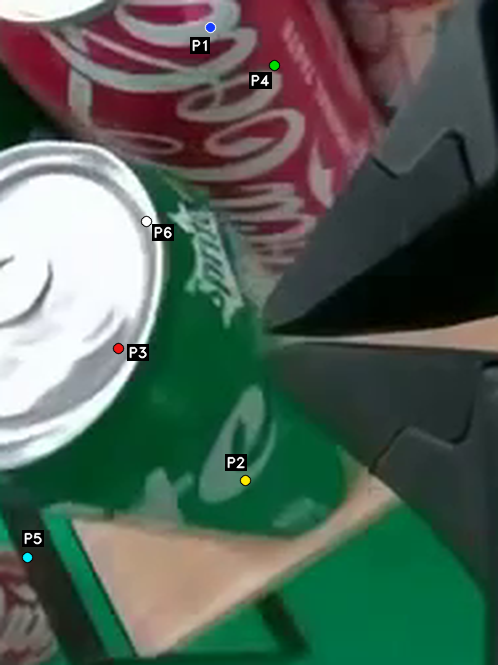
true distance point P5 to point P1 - 0.143 m
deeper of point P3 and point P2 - point P2
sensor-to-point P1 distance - 0.164 m
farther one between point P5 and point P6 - point P5
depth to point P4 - 0.180 m
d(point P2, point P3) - 0.054 m
